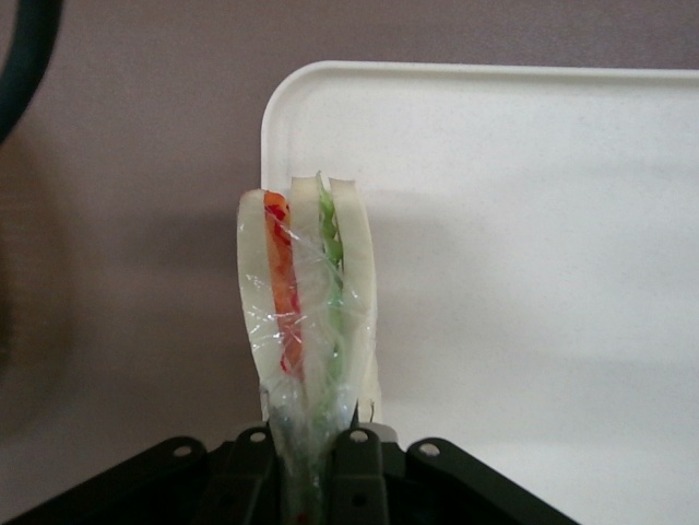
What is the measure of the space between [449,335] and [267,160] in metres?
0.130

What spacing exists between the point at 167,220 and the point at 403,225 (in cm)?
13.2

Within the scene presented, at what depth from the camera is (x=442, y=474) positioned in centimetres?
10.0

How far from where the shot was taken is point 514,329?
21.9cm

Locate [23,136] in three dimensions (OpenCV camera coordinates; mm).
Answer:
(-187, -75, 239)

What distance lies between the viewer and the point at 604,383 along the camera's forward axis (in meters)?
0.219

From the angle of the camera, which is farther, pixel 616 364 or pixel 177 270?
pixel 177 270

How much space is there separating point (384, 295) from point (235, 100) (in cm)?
12.7

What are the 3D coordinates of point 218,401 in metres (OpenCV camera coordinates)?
(-0.083, 0.083, 0.263)

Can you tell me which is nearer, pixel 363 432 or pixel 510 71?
pixel 363 432

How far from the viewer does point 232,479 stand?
0.093 metres

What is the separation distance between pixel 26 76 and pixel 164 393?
0.645 ft

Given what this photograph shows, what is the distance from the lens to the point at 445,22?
192mm

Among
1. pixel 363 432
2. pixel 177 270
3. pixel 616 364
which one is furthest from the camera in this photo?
pixel 177 270

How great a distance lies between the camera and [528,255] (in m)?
0.209

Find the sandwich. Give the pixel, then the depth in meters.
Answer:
[310,317], 0.137 meters

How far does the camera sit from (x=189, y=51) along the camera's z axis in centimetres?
21.3

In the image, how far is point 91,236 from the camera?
0.813 ft
